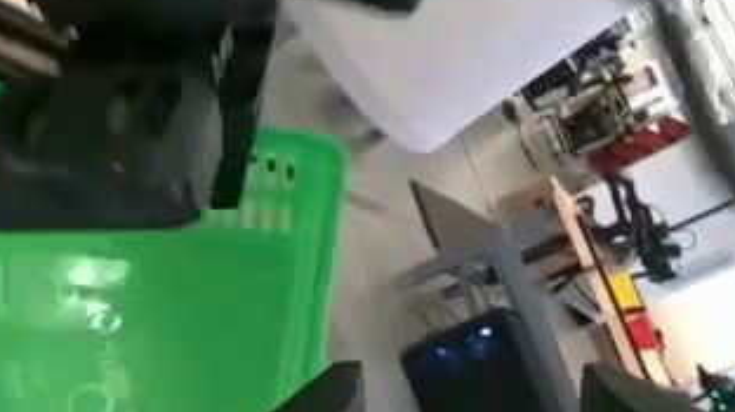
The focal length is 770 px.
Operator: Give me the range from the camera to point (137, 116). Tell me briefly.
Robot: About 0.18 m.
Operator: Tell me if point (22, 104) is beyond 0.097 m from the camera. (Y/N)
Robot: Y.
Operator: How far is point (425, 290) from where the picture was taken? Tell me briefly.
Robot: Maybe 3.72 m.
